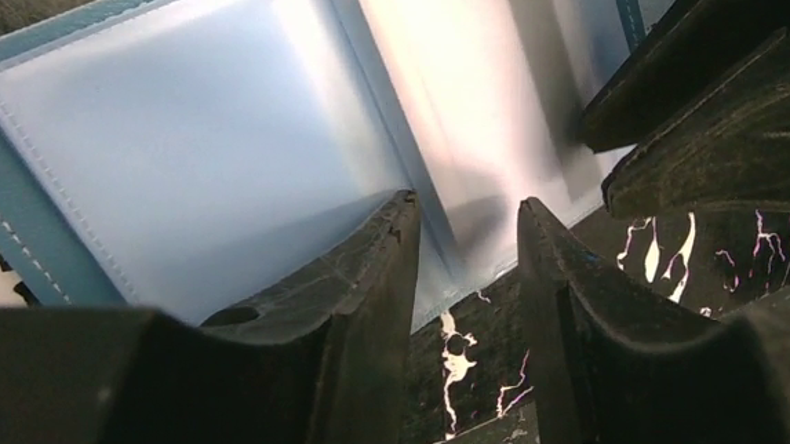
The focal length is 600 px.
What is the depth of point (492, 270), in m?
0.16
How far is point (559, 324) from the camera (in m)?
0.07
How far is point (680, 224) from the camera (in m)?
0.21
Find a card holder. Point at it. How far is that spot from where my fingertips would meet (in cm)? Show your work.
Where the fingertips would meet: pixel (464, 209), depth: about 14.9 cm
Card holder: pixel (215, 117), depth: about 11.6 cm
Ahead = object depth - fingertip depth = 11.6 - 14.9 = -3.3 cm
Right of the fingertips: about -4.8 cm
Down from the fingertips: about -2.2 cm
Total distance = sqrt(ahead^2 + right^2 + down^2) = sqrt((-3.3)^2 + (-4.8)^2 + (-2.2)^2) = 6.2 cm
